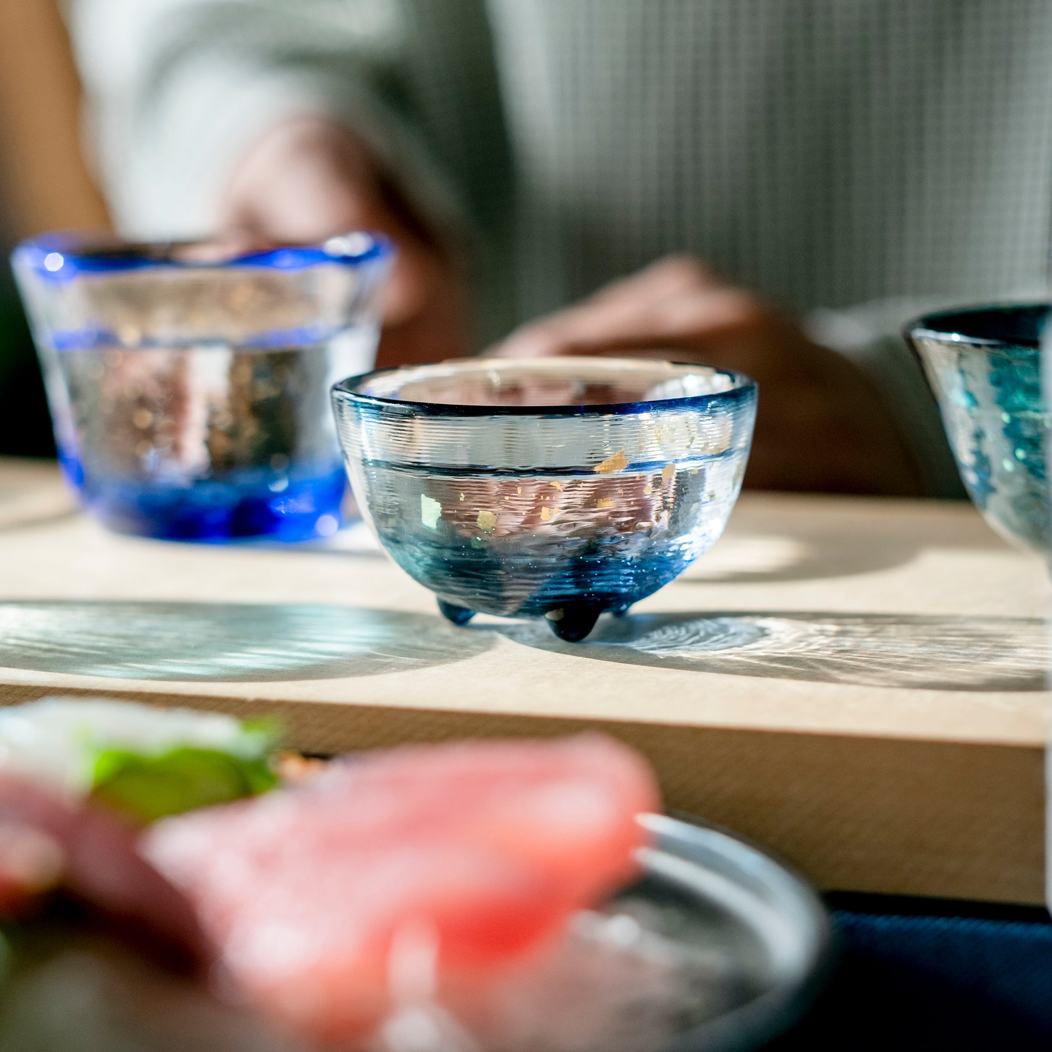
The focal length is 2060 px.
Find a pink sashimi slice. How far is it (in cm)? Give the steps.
Pixel: (406, 869)
Edges: (204, 924), (654, 802)
Size in pixels = √((654 − 204)² + (924 − 802)²) = 466 px
Physical size ≈ 5.5 cm
Distance = focal length × physical size / size in pixels = 2060 × 5.5 / 466 = 24.3 cm
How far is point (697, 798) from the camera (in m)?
0.29
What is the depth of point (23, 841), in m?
0.24
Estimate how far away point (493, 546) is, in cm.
31.6
